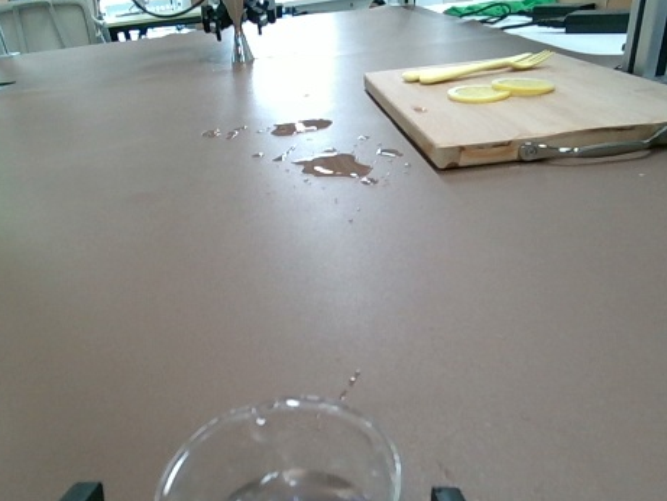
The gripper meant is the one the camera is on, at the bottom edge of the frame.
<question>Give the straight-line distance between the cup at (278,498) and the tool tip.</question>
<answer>13 millimeters</answer>
